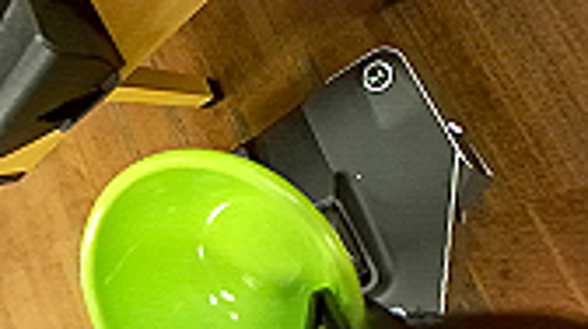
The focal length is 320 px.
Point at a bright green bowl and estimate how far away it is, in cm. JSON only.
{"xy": [211, 250], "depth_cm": 17.3}
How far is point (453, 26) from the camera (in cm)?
77.8
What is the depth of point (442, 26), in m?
0.79
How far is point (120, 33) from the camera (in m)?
0.33
